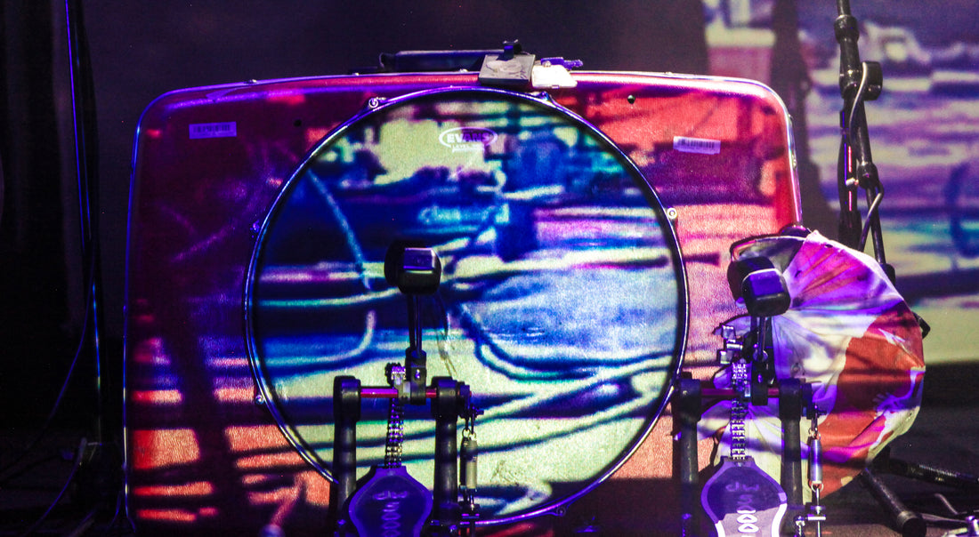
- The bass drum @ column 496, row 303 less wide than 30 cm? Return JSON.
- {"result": false}
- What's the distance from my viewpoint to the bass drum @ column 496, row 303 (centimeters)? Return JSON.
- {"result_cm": 94}
